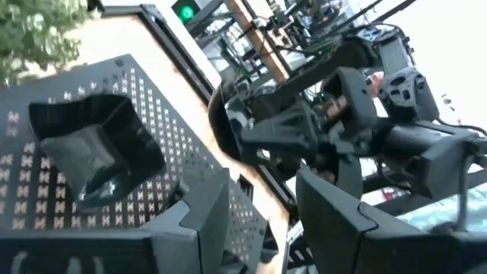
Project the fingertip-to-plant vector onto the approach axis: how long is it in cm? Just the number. 12.1
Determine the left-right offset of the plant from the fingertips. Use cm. left by 17.8
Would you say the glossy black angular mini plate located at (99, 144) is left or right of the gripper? left
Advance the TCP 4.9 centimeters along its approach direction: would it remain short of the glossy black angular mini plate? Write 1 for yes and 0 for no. 1
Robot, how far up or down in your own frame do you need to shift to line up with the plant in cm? up by 7.8
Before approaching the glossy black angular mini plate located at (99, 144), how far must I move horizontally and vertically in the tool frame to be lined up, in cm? left by 14.4, then down by 2.6
